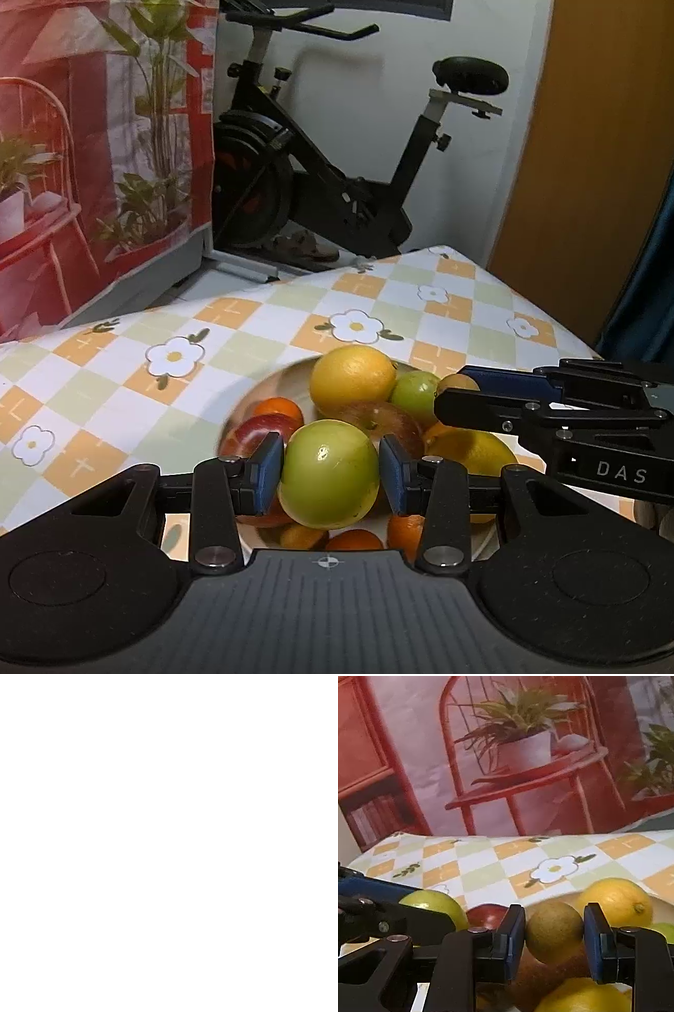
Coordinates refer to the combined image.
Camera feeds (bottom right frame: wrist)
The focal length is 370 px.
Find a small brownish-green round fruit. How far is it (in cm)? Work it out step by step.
Location: (555, 939)
Endpoints: (554, 902), (554, 963)
Size in pixels = 963 - 902 = 61 px
Real size ≈ 2.4 cm
Depth = focal length · real size / size in pixels = 370 · 2.4 / 61 = 14.6 cm
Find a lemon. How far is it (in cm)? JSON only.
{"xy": [620, 902], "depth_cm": 22.5}
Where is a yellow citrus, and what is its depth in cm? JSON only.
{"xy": [583, 998], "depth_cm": 14.6}
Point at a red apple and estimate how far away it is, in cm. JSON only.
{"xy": [486, 916], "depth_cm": 23.6}
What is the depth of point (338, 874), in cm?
18.8
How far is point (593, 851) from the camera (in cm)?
42.6
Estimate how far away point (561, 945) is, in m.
0.134
